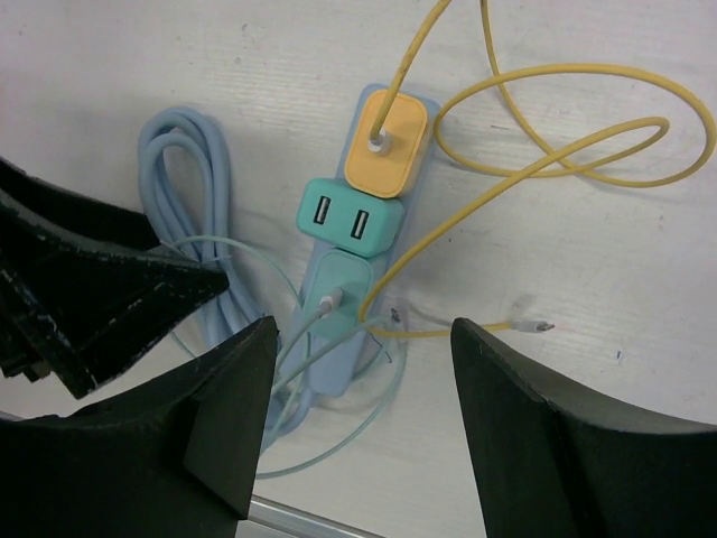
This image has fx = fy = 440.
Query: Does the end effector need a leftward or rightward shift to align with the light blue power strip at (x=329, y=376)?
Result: Left
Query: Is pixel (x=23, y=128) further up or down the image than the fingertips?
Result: Up
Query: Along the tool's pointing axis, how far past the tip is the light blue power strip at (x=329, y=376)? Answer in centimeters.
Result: About 3.7 cm
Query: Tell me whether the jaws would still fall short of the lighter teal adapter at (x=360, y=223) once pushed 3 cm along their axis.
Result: Yes
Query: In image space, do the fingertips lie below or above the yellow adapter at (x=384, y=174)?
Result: Below
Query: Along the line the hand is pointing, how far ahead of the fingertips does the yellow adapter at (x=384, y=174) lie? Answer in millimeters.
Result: About 70 mm
